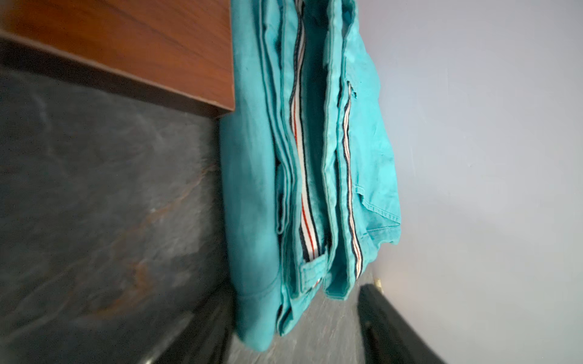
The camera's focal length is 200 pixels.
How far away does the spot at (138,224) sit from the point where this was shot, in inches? About 2.6 inches.
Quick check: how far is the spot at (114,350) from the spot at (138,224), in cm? About 3.4 centimetres.
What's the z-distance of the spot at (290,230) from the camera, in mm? About 103 millimetres.
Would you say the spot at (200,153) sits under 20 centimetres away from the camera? Yes.
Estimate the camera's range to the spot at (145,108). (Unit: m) About 0.071 metres.
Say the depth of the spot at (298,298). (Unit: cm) About 10.6 centimetres.
